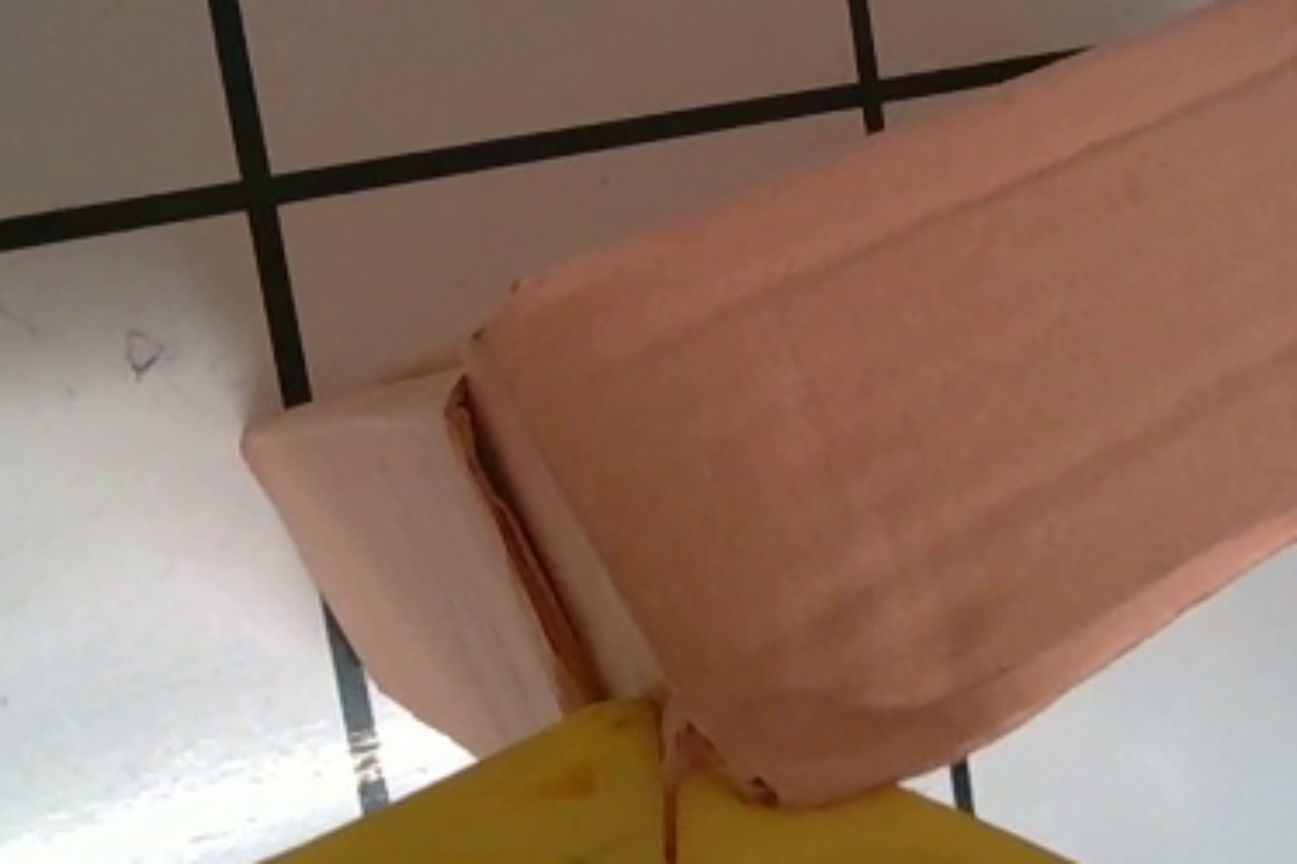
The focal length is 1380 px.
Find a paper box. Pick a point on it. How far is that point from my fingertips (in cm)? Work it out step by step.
Where the fingertips would meet: pixel (659, 785), depth ≈ 9.4 cm
Paper box: pixel (834, 466), depth ≈ 9.1 cm
Ahead = object depth − fingertip depth = 9.1 − 9.4 = -0.3 cm
Right of the fingertips ≈ 1.2 cm
Down from the fingertips ≈ -2.2 cm
Straight-line distance = √(ahead² + right² + down²) = √((-0.3)² + 1.2² + (-2.2)²) = 2.5 cm
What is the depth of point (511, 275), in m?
0.197
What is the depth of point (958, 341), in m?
0.098
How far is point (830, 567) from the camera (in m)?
0.087
